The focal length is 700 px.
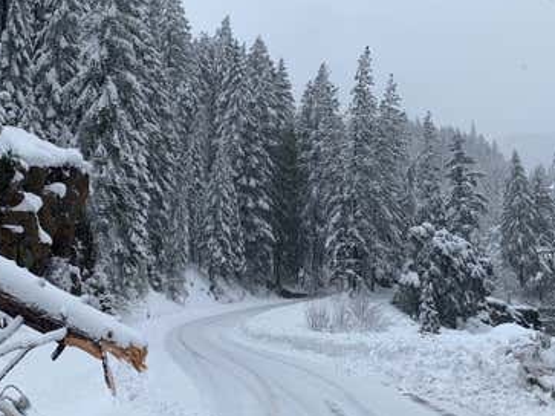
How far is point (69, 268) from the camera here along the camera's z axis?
2068 cm

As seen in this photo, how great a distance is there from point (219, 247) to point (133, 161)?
20.7 metres

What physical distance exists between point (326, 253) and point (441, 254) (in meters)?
19.8

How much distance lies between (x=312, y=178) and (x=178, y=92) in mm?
15518

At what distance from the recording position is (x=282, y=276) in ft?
201

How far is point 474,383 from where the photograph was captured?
43.1 ft

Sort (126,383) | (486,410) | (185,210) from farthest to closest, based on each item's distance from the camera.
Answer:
(185,210)
(126,383)
(486,410)

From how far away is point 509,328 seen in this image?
1884 centimetres

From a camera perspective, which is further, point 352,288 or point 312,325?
point 352,288

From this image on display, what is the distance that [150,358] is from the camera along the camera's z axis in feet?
60.6

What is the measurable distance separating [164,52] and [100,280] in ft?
79.8

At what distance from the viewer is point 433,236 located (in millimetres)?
39308

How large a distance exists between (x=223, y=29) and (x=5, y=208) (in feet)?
137

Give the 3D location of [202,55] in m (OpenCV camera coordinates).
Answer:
(-6.23, -12.61, 57.64)

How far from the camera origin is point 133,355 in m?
4.64

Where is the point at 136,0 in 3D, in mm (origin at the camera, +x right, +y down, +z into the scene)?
(-5807, -8564, 28461)

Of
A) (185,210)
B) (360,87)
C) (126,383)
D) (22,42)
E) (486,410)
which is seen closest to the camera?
(486,410)

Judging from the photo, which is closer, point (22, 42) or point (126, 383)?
point (126, 383)

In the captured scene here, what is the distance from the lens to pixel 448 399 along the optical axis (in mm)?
11991

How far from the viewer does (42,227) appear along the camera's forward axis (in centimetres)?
1817

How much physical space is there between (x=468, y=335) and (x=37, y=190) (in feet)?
39.2

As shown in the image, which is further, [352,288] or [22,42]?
[352,288]

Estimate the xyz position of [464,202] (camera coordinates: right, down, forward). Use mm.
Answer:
(12506, -355, 48921)
